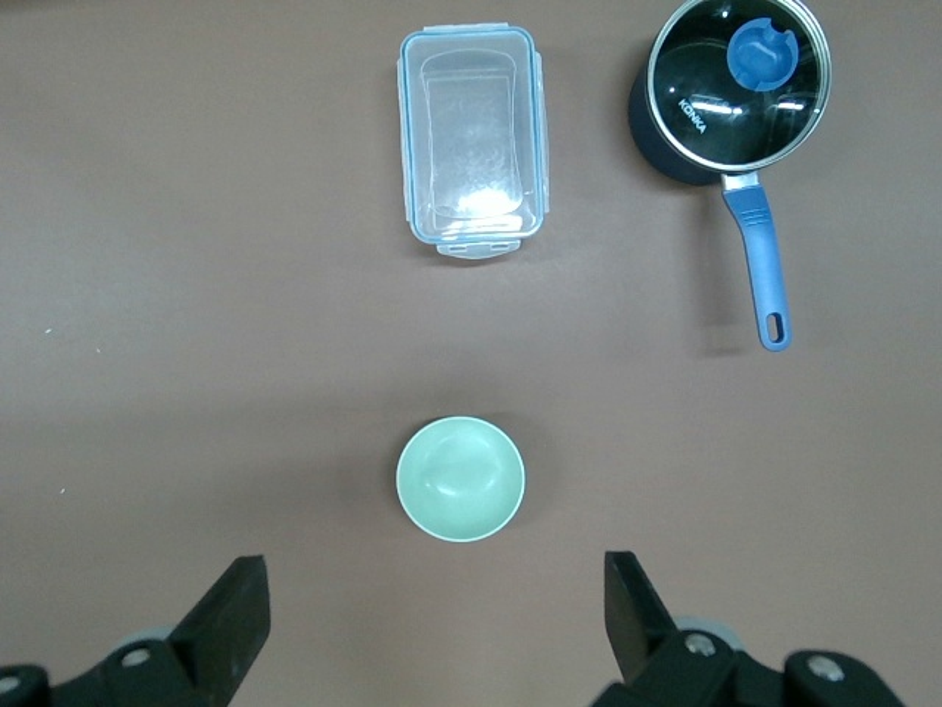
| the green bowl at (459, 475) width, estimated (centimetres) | 14 |
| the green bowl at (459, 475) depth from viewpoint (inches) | 25 |
